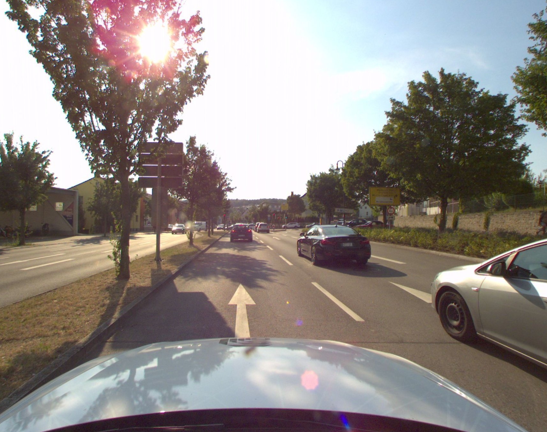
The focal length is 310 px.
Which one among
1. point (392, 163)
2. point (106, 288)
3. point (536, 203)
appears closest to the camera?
point (106, 288)

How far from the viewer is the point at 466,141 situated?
15.4 metres

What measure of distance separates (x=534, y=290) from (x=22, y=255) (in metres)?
18.7

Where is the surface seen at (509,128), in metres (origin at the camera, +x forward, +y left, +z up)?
(15.51, -10.60, 3.91)

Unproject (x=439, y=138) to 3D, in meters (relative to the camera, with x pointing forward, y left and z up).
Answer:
(15.97, -7.83, 3.63)

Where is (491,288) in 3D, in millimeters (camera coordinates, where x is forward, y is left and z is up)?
(3635, -2318, -775)

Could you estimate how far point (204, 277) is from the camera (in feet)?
27.6

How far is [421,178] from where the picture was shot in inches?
720

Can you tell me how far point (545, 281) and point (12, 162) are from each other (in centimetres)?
2422

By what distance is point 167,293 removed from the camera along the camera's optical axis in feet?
20.7

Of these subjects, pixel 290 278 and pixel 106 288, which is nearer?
pixel 106 288

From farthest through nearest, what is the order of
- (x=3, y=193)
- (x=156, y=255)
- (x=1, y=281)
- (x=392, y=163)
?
(x=3, y=193) > (x=392, y=163) > (x=156, y=255) > (x=1, y=281)

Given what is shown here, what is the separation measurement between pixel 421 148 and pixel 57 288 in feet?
51.8

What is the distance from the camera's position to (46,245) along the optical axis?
21.1 meters

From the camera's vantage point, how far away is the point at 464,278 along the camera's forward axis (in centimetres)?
413

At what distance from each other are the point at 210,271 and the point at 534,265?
7562 millimetres

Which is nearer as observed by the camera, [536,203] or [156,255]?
[156,255]

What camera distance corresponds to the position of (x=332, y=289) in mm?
7048

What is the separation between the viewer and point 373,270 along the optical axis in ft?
31.7

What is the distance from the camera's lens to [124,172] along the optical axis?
23.2 feet

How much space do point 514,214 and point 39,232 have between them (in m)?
46.0

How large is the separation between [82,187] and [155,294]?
51401 millimetres

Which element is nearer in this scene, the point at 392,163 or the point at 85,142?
the point at 85,142
